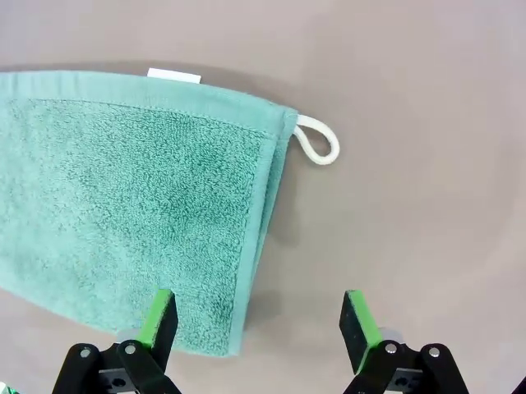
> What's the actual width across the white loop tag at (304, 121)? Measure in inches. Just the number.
0.7
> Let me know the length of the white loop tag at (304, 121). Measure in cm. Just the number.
2.9
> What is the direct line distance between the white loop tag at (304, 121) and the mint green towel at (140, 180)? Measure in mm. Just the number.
98
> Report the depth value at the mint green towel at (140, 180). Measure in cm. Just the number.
16.1
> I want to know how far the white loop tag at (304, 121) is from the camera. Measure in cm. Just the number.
14.9
